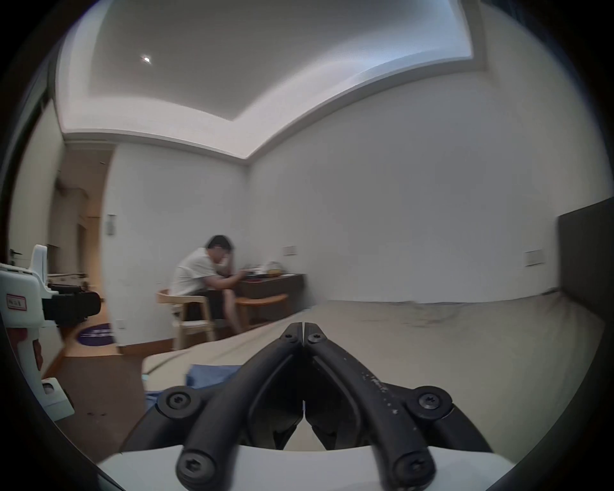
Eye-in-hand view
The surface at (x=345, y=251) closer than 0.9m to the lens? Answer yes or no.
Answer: no
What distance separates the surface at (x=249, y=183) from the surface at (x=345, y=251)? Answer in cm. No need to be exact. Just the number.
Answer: 181
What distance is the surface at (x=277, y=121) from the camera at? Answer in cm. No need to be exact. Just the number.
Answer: 194
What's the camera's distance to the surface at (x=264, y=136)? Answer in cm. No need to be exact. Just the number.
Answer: 214
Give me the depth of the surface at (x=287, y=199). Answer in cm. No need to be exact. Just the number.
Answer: 196
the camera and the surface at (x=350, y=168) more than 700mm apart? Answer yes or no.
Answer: yes
